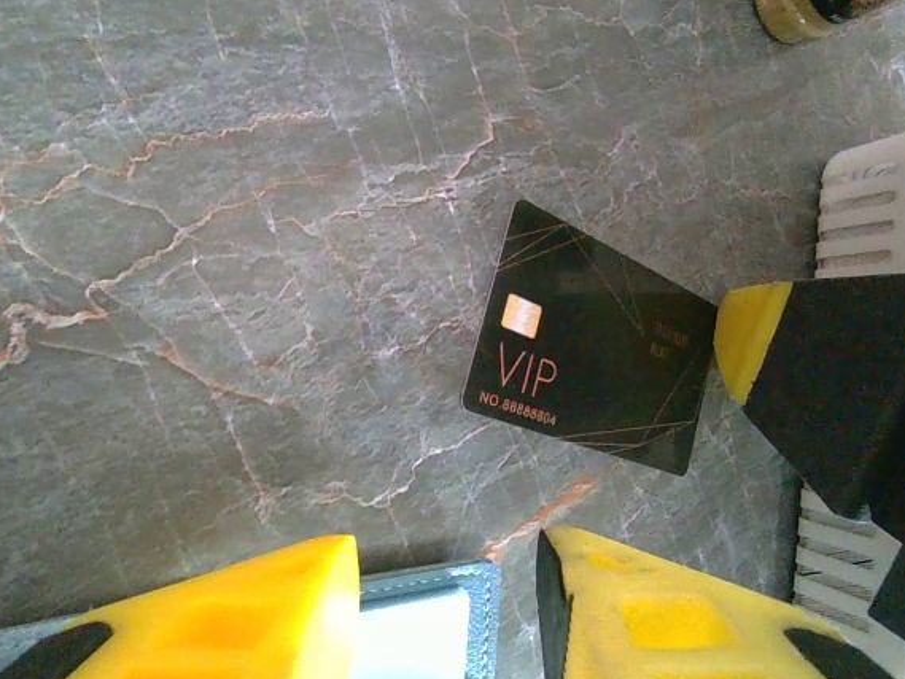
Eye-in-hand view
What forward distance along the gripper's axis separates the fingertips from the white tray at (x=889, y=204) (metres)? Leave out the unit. 0.128
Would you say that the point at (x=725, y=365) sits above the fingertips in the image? yep
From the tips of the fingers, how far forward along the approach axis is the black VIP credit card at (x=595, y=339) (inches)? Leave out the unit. 3.2
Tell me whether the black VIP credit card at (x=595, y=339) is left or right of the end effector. right
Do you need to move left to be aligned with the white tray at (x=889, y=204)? nope
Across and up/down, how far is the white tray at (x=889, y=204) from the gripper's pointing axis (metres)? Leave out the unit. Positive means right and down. 0.141, -0.022
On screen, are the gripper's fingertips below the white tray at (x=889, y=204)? yep
